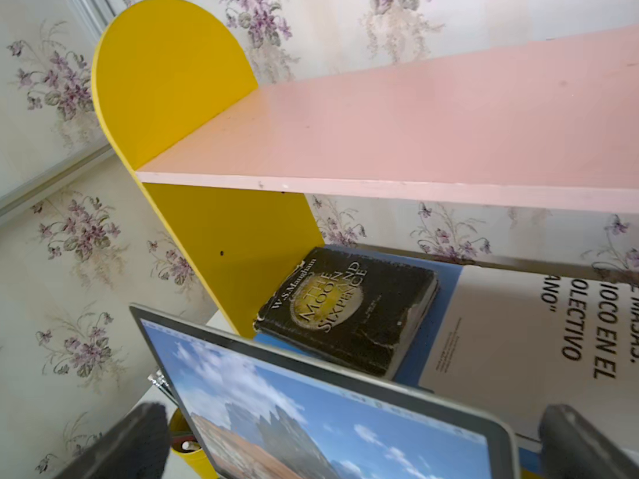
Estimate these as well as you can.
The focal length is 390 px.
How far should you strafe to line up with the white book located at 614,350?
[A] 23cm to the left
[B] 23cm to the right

[B] 23cm to the right

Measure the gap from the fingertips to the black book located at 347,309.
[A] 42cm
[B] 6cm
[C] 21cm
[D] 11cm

[A] 42cm

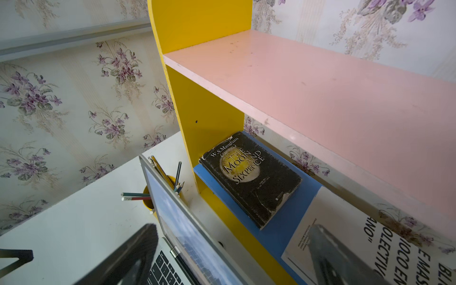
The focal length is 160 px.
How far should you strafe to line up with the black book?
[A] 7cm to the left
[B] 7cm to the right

[B] 7cm to the right

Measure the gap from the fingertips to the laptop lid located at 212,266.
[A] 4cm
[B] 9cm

[B] 9cm

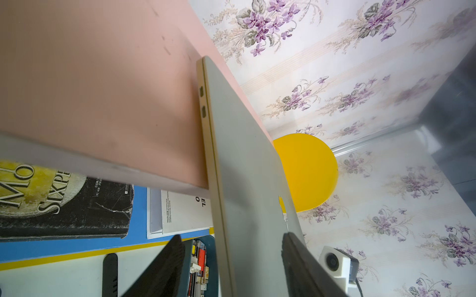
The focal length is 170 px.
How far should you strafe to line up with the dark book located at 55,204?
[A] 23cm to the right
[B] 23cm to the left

[B] 23cm to the left

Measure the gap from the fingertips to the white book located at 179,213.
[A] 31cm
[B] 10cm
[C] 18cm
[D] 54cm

[A] 31cm

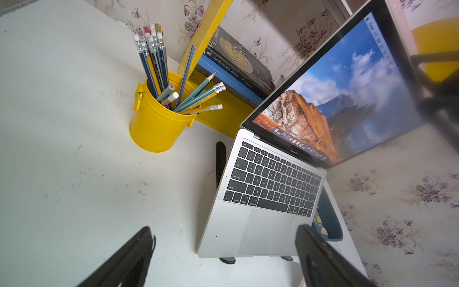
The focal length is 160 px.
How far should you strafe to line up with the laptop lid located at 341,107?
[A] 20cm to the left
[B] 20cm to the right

[B] 20cm to the right

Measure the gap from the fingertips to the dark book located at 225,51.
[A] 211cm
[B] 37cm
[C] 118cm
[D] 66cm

[B] 37cm

